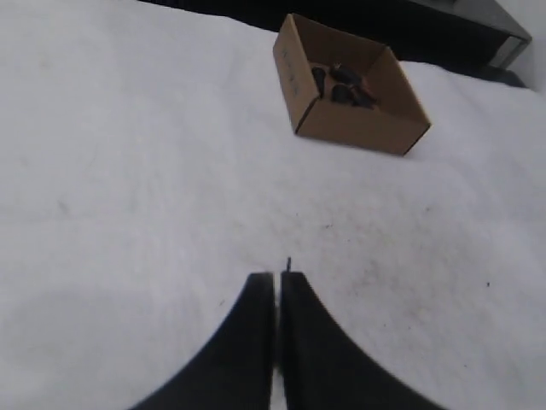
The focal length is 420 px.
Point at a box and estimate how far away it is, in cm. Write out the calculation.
Location: (358, 132)
Opposite edges: (276, 67), (429, 120)
Span in pixels = sqrt((429 - 276)^2 + (120 - 67)^2) = 162 px
Physical span: about 18.4 cm
Depth = focal length * physical span / span in pixels = 420 * 18.4 / 162 = 47.7 cm
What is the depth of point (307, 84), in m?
0.427
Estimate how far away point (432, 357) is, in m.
0.325
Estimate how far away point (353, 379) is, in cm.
6.8
